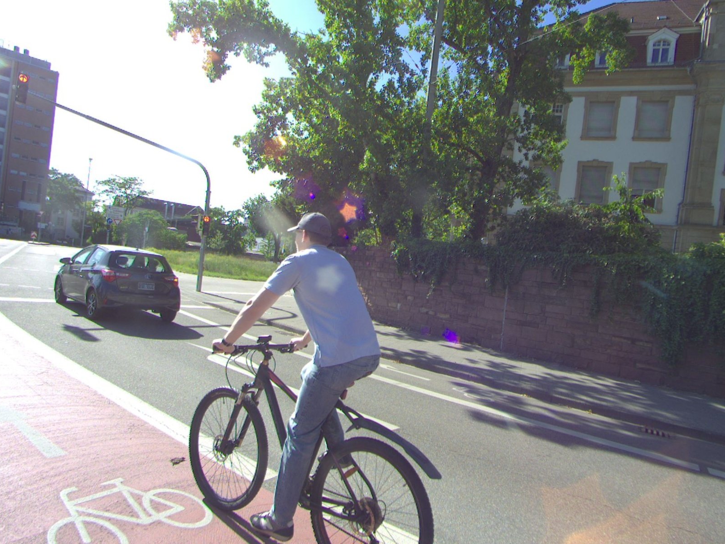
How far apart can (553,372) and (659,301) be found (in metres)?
2.48

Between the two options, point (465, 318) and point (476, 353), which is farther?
point (465, 318)

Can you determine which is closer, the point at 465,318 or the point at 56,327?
the point at 56,327

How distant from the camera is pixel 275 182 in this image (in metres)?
18.7

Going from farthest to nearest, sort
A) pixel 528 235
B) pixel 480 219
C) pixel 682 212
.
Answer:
pixel 682 212 → pixel 480 219 → pixel 528 235

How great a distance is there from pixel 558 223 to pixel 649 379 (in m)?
3.89

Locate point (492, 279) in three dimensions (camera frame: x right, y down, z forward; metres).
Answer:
(3.33, 0.20, 11.23)

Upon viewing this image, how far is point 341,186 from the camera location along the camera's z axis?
19500mm

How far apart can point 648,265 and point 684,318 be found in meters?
1.19

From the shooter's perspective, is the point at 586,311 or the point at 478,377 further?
the point at 586,311

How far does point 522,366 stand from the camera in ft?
30.9

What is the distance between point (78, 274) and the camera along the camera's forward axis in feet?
32.7

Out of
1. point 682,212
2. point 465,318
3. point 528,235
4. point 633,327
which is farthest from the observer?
point 682,212

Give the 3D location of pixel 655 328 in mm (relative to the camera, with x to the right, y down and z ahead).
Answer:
(5825, 1079, 8602)

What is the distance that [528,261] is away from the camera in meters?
10.7

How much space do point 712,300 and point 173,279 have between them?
1091cm

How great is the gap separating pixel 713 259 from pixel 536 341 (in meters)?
3.81

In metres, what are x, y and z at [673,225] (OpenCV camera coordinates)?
(18.95, -2.71, 26.54)

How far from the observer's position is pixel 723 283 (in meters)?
8.12

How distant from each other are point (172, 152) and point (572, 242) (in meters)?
14.9

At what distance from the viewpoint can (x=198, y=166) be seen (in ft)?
62.2

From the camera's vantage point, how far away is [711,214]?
2516cm

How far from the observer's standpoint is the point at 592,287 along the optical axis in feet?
31.7
